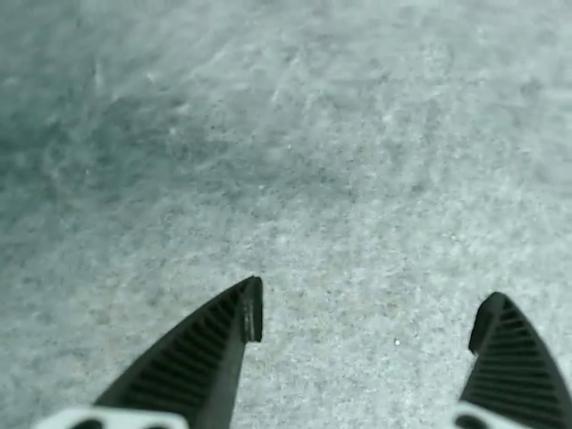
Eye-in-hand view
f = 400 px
Between the point at (351,397) and the point at (24,143), the greater distance from the camera belongs to the point at (351,397).
From where the picture was taken, the point at (333,121) is about 165 millimeters away.
The straight-line distance between the point at (24,143) and the point at (333,121) is 124 millimeters.
From the lens, the point at (160,174) is about 166 millimeters away.
The photo places the point at (213,384) at a depth of 86 millimeters.
The point at (235,139) sits 165 millimeters from the camera.
The point at (450,301) lies at roughly 181 millimeters from the camera.
